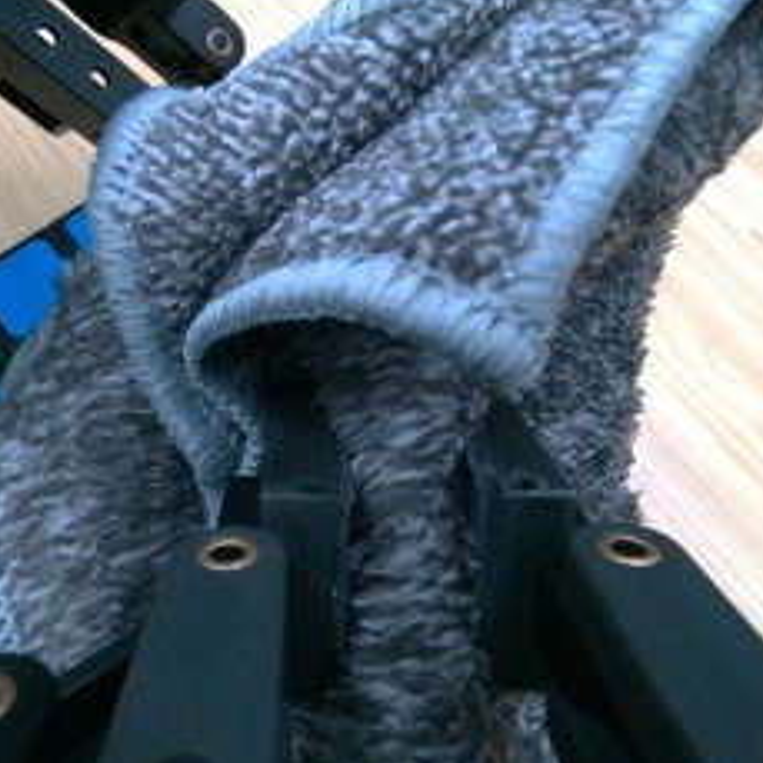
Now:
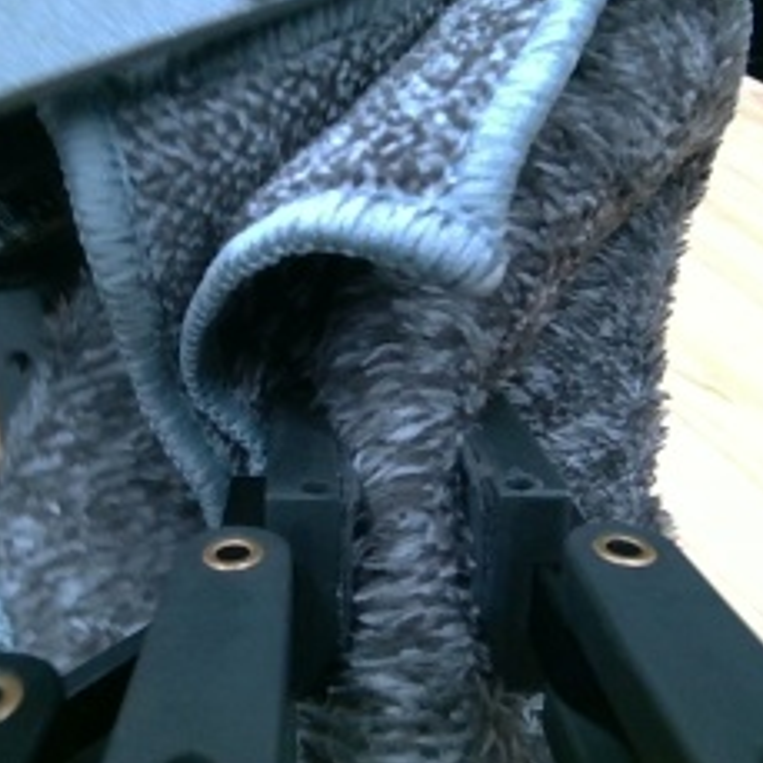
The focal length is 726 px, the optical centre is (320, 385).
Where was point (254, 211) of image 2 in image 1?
moved
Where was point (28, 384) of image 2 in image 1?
moved
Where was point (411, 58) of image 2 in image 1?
moved
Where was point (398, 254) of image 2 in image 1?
moved
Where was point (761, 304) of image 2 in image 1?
hidden
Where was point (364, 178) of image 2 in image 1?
moved
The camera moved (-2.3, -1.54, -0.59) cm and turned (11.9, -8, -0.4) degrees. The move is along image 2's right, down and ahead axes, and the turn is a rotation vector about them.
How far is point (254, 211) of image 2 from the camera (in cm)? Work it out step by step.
Same point in image 1: it moved, so can't triangulate
Estimated depth: about 7.8 cm
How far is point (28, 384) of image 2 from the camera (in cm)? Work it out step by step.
Same point in image 1: it moved, so can't triangulate
Estimated depth: about 9.2 cm
